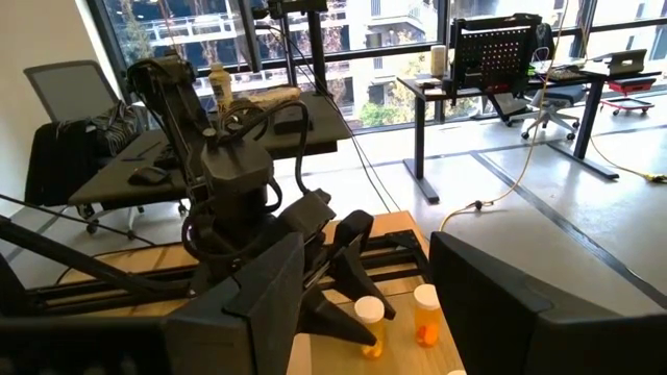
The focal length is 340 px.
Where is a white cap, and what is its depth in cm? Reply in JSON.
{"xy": [369, 306], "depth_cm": 30.7}
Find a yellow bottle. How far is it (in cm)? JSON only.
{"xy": [427, 310], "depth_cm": 31.2}
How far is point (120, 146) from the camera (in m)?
2.264
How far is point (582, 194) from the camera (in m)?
2.384
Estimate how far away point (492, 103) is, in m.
3.592
